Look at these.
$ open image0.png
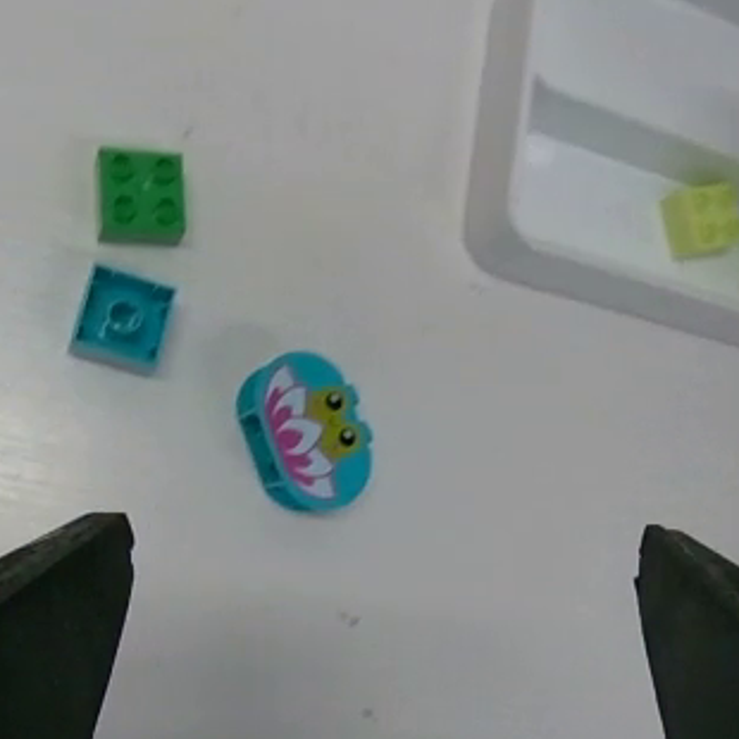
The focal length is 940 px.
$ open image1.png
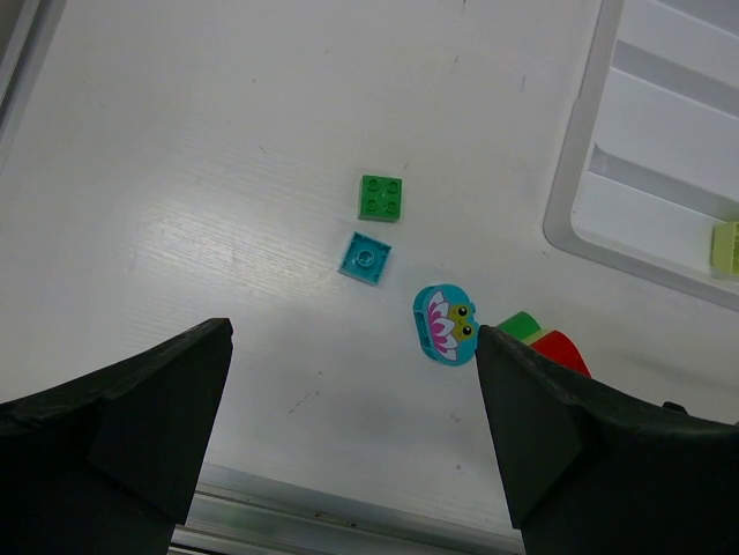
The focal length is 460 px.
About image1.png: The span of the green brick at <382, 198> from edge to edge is 3.3 cm.
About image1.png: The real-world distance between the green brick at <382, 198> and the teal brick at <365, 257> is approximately 4.8 cm.
